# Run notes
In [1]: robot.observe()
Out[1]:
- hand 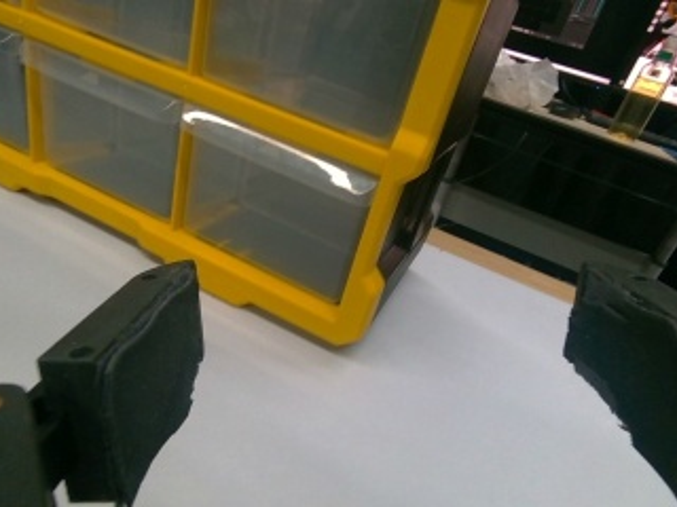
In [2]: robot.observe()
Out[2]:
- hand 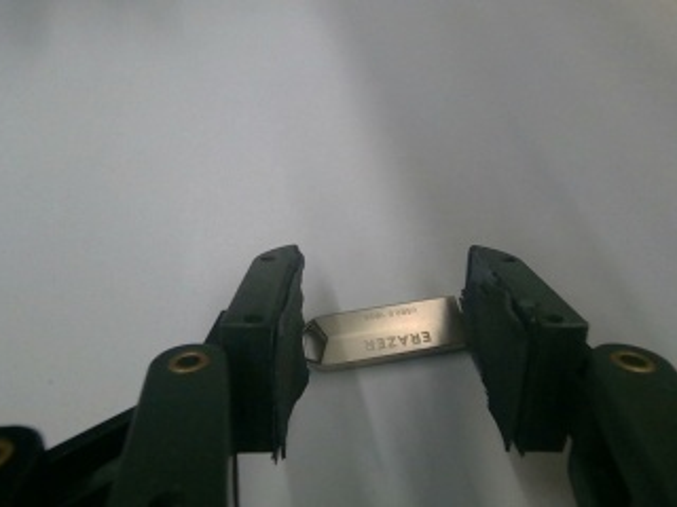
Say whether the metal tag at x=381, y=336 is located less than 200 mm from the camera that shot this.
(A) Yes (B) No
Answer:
(A)
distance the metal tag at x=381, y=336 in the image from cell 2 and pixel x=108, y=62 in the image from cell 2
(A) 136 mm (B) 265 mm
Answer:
(A)
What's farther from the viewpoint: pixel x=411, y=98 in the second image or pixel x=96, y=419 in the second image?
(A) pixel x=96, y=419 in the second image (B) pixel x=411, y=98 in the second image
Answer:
(B)
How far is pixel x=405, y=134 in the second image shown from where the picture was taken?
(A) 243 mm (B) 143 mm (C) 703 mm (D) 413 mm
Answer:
(B)
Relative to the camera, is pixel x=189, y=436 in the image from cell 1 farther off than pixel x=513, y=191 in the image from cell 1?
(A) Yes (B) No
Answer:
(B)
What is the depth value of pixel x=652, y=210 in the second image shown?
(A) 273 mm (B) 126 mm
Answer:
(B)
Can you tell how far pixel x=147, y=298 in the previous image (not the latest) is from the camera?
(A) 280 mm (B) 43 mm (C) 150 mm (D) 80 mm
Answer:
(D)
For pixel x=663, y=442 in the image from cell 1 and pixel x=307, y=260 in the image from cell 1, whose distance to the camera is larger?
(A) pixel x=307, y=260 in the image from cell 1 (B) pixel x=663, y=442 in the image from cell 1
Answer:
(A)
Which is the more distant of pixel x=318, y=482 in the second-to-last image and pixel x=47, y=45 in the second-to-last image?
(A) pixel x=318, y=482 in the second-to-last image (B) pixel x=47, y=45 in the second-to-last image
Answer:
(B)
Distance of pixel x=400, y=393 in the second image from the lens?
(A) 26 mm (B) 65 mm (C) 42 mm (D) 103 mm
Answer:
(D)
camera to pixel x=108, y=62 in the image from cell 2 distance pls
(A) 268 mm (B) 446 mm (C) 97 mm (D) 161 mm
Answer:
(D)
